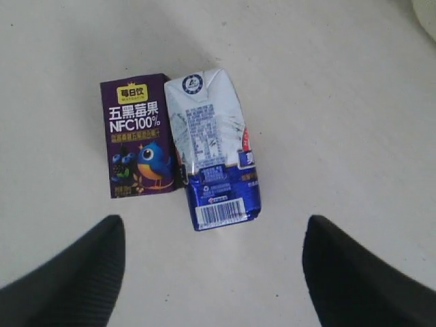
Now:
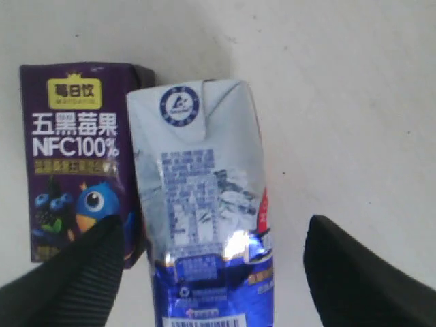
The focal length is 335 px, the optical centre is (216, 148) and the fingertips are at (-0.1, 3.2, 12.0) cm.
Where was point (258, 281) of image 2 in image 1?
[248, 179]
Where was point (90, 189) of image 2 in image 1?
[145, 147]
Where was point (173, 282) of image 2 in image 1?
[199, 184]
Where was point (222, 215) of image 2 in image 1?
[222, 140]
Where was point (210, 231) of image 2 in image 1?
[216, 150]
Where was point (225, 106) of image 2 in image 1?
[216, 81]
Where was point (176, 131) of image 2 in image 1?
[192, 97]
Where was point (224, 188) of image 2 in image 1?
[221, 125]
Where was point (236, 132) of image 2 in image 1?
[223, 94]
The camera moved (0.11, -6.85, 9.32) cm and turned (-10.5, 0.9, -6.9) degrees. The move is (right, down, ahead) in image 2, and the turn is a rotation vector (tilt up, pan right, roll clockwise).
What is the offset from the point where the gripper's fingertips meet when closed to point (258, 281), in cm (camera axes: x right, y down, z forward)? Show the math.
Match in image 1: (248, 179)
Lens distortion: small
Without the rotation = (248, 179) rotated by (10.5, -0.9, 6.9) degrees = (242, 121)
Disparity in y = 121 - 281 = -160 px
Pixels from centre = 121 - 148 = -27 px
Depth = (focal length * move down - pixels from centre * move ahead) / disparity = (335 * (-6.85) - (-27) * 9.32) / (-160) = (-2294.75 - (-251.64)) / (-160) = -2043.11 / (-160) = 12.8 cm
Right of the camera = (x - centre x) * depth / focal length = (258 - 216) * 12.8 / 335 = 1.6 cm
Down from the camera = (y - centre y) * depth / focal length = (281 - 148) * 12.8 / 335 = 5.1 cm
From the fingertips = (right, down, depth) - fingertips = (1.6, 5.1, 12.8) - (-0.1, 3.2, 12.0) = (1.7, 1.9, 0.8) cm
Is that point where the fingertips would close? no
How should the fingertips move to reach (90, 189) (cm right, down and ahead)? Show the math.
Match in image 1: (145, 147)
Lens distortion: small
Without the rotation = (145, 147) rotated by (10.5, -0.9, 6.9) degrees = (142, 76)
Disparity in y = 76 - 189 = -113 px
Pixels from centre = 76 - 148 = -72 px
Depth = (focal length * move down - pixels from centre * move ahead) / disparity = (335 * (-6.85) - (-72) * 9.32) / (-113) = (-2294.75 - (-671.04)) / (-113) = -1623.71 / (-113) = 14.4 cm
Right of the camera = (x - centre x) * depth / focal length = (90 - 216) * 14.4 / 335 = -5.4 cm
Down from the camera = (y - centre y) * depth / focal length = (189 - 148) * 14.4 / 335 = 1.8 cm
From the fingertips = (right, down, depth) - fingertips = (-5.4, 1.8, 14.4) - (-0.1, 3.2, 12.0) = (-5.3, -1.4, 2.4) cm
Is that point where the fingertips would close? no
